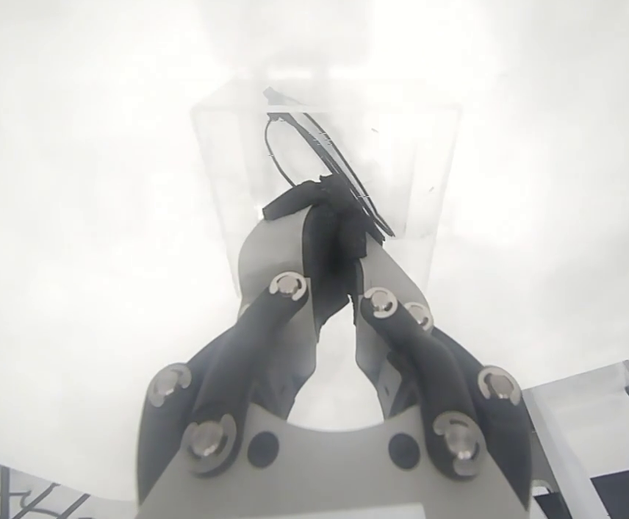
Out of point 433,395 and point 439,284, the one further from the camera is point 439,284.
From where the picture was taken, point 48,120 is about 16.0 cm away.
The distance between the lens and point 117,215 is 19.4 cm.
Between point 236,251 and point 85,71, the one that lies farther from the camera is point 236,251.
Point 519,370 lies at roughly 27.1 cm from the camera.
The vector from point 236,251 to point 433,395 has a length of 15.7 cm.
